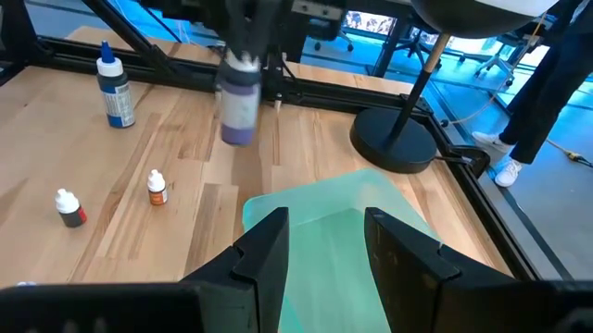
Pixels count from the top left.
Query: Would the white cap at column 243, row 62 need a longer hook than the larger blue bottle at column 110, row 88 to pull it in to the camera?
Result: No.
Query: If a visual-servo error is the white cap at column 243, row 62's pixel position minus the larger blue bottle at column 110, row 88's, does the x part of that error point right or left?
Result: Right.
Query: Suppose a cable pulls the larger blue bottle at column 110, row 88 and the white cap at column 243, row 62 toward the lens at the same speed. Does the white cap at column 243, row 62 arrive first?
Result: Yes.
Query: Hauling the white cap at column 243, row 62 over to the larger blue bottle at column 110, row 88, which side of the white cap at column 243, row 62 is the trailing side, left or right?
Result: Right.
